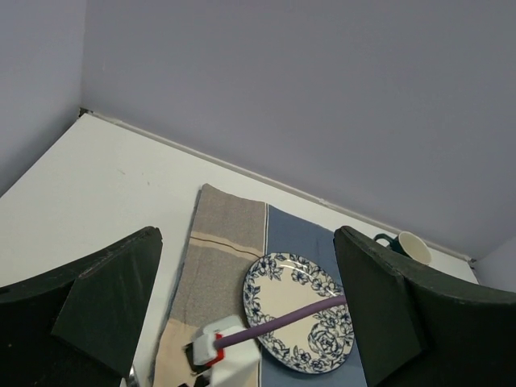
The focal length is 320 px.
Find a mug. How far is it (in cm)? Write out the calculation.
Pixel: (409, 245)
Edges: (383, 234), (431, 254)
Apparent size = sqrt((431 - 383)**2 + (254 - 234)**2) = 52 px
Physical size ~ 10.4 cm
Distance from the camera = focal length * physical size / apparent size = 320 * 10.4 / 52 = 64.0 cm
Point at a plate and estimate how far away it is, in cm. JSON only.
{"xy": [284, 282], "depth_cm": 57.2}
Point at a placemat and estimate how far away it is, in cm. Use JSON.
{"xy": [235, 230], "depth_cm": 60.6}
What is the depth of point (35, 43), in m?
0.467
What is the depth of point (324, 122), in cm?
68.9
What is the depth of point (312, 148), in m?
0.737
